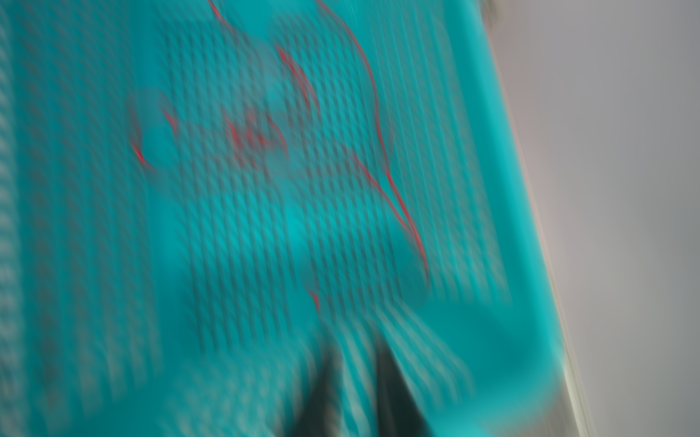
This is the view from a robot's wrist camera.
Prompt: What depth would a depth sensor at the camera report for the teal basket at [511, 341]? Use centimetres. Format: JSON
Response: {"value_cm": 14.4}

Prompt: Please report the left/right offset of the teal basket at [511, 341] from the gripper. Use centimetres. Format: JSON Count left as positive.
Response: {"left_cm": -9.4}

